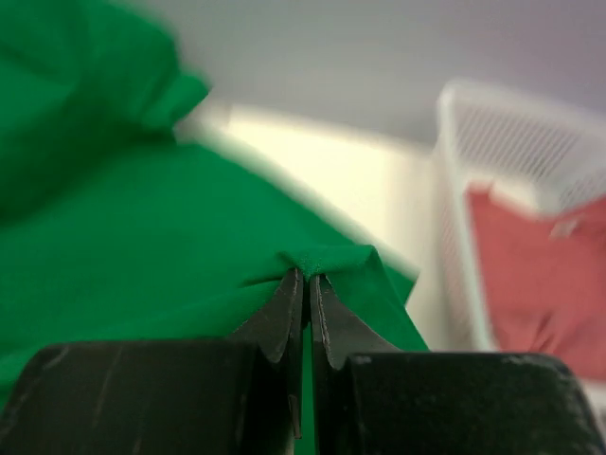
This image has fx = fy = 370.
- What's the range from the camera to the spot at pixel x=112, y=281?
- 34.0cm
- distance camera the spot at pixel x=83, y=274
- 33.8cm
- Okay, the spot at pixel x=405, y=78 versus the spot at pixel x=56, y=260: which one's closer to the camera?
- the spot at pixel x=56, y=260
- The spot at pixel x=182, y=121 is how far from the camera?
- 47.6cm
